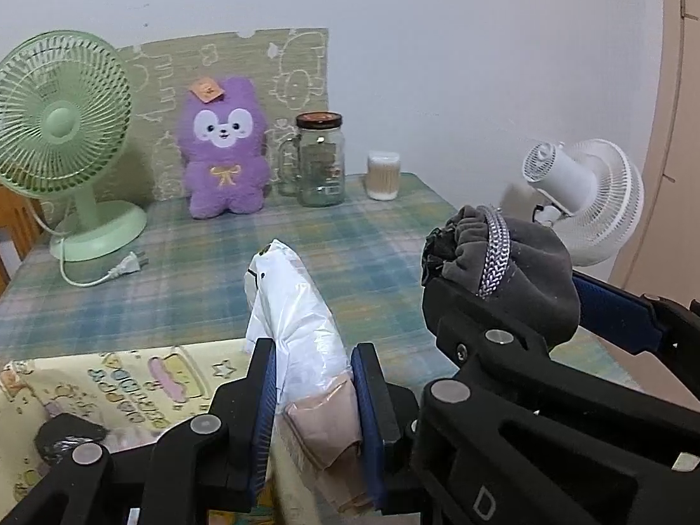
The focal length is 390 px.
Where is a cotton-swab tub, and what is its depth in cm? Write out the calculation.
Pixel: (383, 174)
Edges: (382, 151), (382, 200)
Size in pixels = 200 - 151 = 49 px
Real size ≈ 8.2 cm
Distance from the camera = focal length * real size / size in pixels = 390 * 8.2 / 49 = 65.3 cm
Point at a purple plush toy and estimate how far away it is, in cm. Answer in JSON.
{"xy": [224, 149], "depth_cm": 55.8}
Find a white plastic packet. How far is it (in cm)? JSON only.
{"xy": [299, 321], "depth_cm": 11.8}
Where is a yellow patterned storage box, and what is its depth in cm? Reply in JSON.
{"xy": [129, 378], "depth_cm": 22.4}
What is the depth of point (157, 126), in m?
0.603
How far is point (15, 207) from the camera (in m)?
0.551
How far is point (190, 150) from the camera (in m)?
0.569
